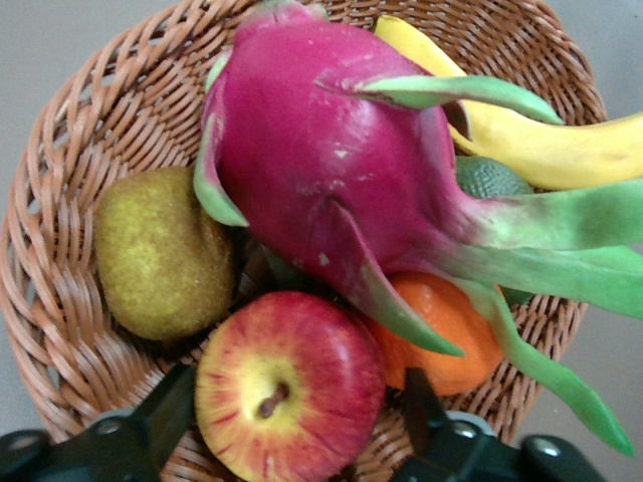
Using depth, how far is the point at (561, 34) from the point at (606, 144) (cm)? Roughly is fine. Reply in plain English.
That's roughly 8 cm.
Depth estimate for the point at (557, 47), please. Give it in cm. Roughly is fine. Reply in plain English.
25 cm or so.
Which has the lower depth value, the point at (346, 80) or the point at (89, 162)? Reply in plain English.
Going with the point at (346, 80).
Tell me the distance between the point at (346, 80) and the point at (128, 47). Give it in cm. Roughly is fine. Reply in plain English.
9 cm
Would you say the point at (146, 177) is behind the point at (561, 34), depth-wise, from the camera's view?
No
